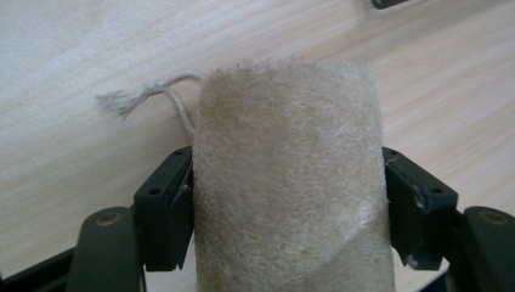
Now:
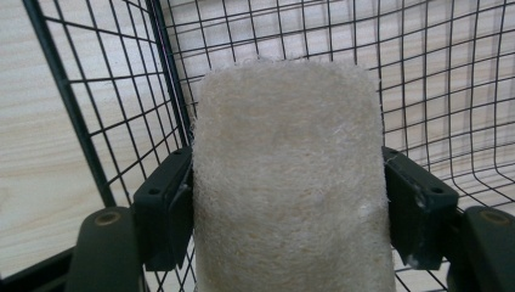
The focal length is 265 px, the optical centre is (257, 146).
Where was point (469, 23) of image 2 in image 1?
out of view
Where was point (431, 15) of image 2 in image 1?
out of view
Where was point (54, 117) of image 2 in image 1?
out of view
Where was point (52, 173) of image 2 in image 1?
out of view
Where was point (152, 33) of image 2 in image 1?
out of view
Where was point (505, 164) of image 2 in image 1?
out of view
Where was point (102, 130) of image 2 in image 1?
moved
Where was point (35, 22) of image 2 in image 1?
moved
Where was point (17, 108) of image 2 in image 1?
out of view
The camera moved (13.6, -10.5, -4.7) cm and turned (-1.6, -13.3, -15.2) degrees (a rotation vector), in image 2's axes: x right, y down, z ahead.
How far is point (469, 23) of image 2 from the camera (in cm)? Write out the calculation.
In image 1: out of view, so can't triangulate
Estimated depth ≈ 13.9 cm
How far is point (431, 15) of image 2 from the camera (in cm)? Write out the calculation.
In image 1: out of view, so can't triangulate
Estimated depth ≈ 13.7 cm
